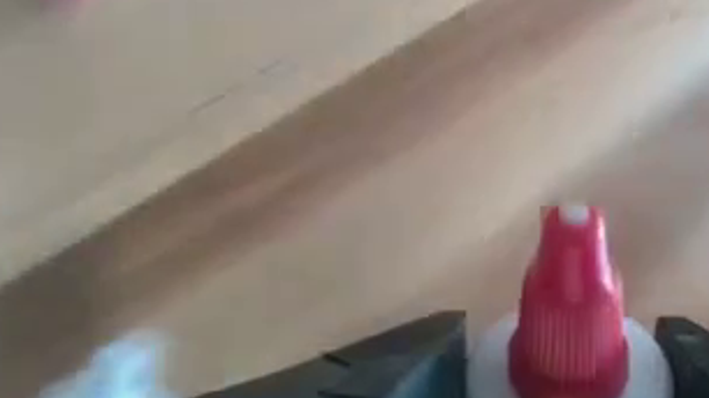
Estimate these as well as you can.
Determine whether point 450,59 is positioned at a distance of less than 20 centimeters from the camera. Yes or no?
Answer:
yes
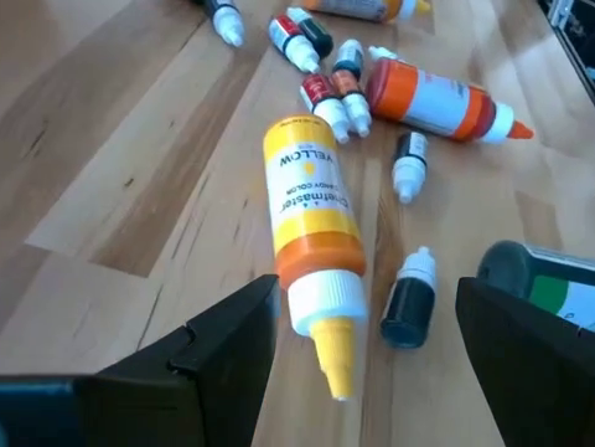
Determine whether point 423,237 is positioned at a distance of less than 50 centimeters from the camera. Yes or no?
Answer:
yes
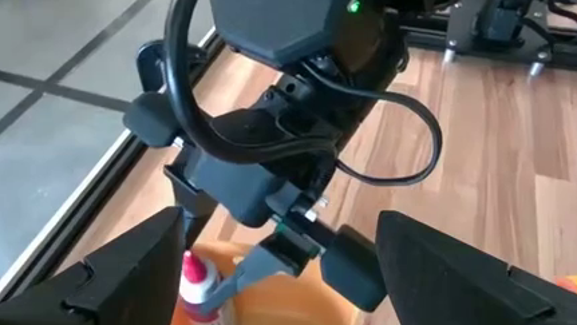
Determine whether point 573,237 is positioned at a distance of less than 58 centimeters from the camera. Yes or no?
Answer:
yes
